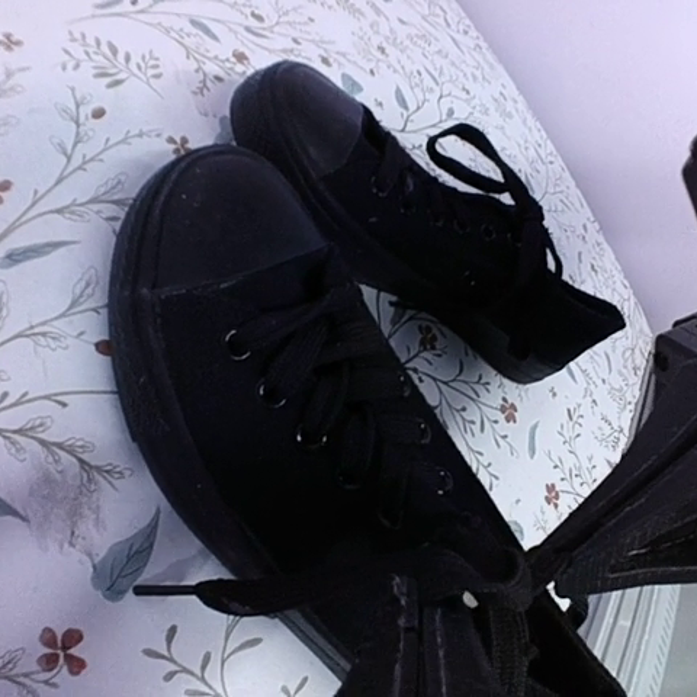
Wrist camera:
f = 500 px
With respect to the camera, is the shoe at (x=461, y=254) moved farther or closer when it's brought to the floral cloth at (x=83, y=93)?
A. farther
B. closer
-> B. closer
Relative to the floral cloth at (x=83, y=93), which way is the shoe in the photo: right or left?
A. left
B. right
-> B. right
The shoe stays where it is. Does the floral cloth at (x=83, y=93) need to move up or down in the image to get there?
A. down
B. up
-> A. down
